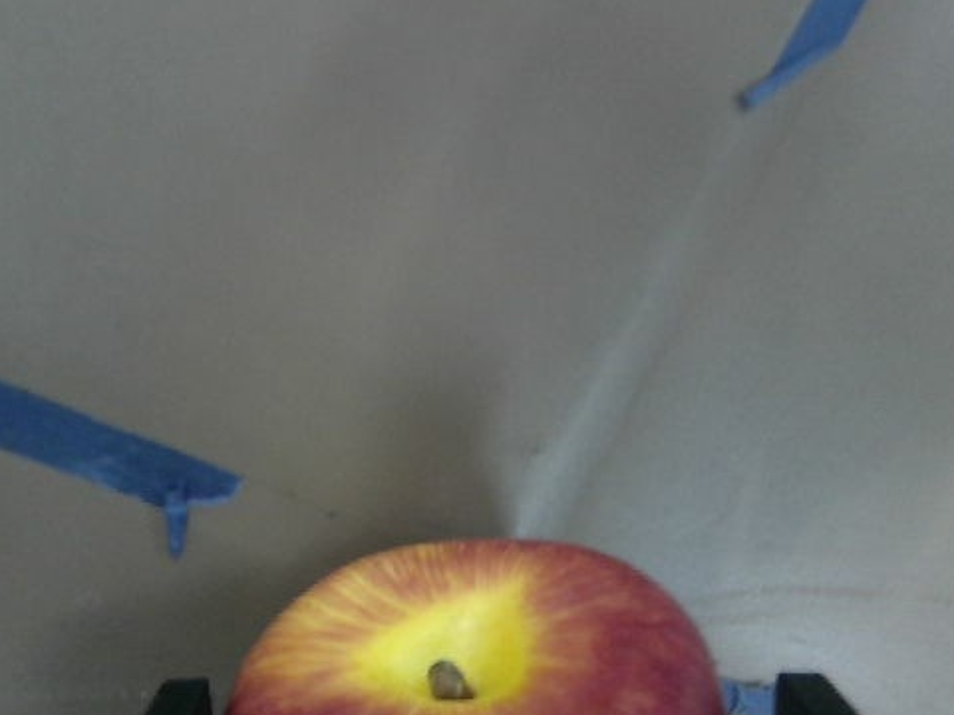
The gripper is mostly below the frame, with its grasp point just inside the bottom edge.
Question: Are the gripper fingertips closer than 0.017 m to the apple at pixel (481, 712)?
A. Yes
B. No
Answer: B

